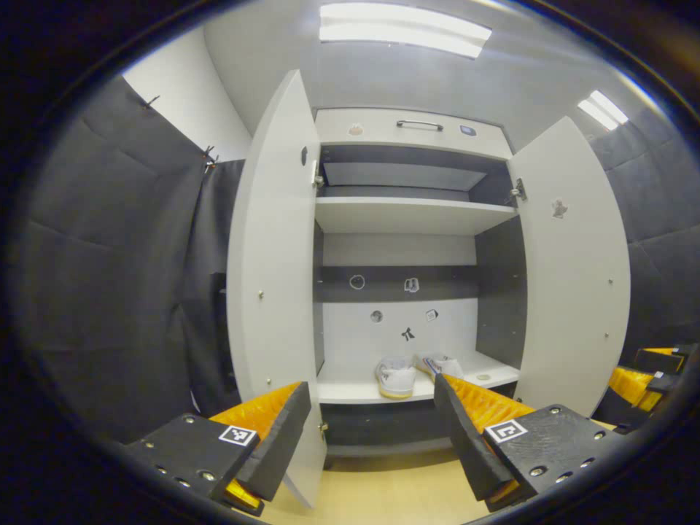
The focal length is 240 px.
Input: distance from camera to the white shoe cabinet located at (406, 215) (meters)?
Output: 0.576 meters
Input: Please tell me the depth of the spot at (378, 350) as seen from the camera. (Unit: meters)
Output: 0.736 meters
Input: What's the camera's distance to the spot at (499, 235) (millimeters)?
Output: 605 millimeters
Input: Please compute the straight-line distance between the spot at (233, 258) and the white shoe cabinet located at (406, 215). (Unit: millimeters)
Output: 477 millimeters
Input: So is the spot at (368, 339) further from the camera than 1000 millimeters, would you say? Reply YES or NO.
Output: NO
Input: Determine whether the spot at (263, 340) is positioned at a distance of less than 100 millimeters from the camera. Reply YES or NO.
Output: NO
